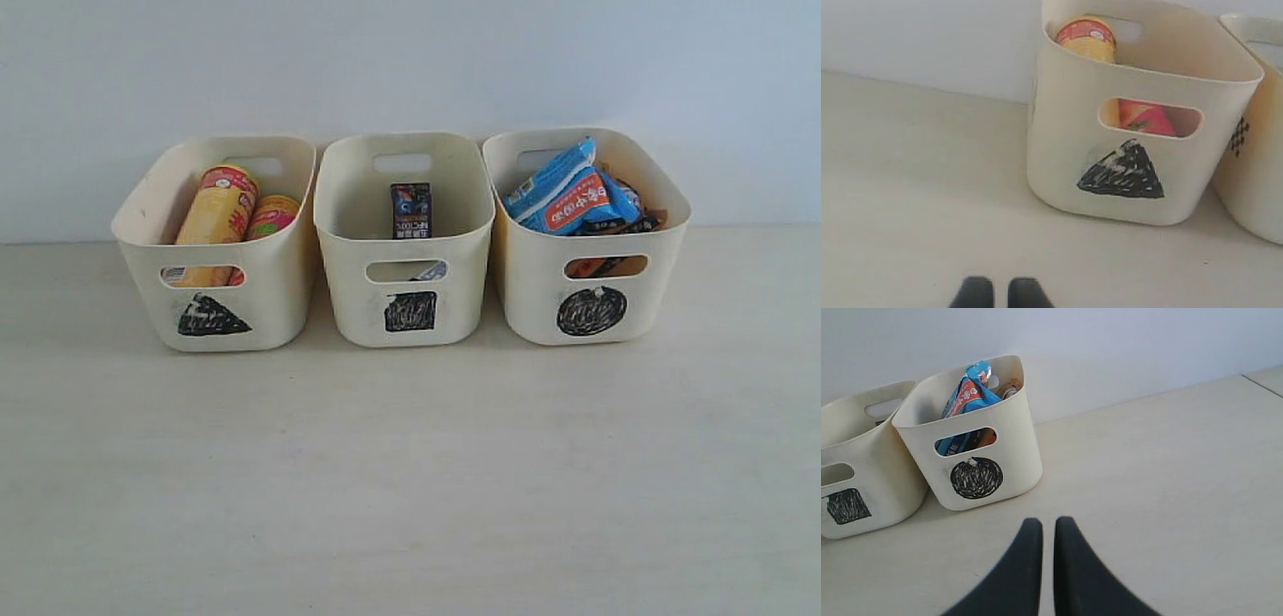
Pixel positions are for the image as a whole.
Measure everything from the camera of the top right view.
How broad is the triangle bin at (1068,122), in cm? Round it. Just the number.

16

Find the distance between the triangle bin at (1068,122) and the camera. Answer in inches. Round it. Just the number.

17

